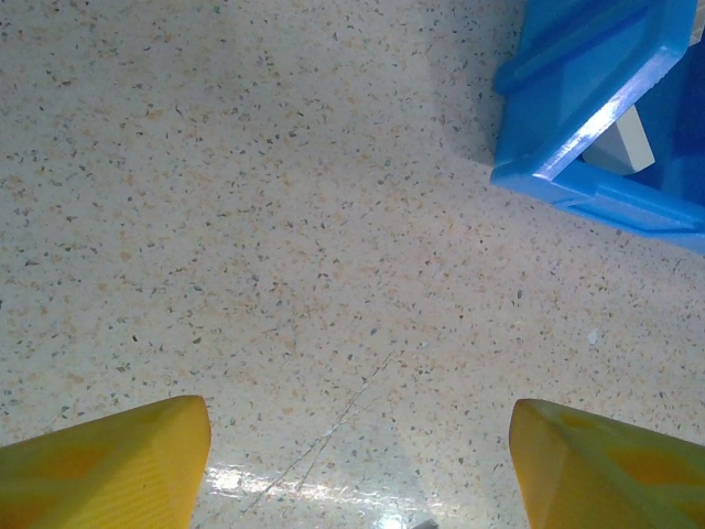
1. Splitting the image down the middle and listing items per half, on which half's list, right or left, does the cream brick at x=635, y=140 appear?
right
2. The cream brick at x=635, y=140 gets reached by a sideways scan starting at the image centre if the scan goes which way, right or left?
right
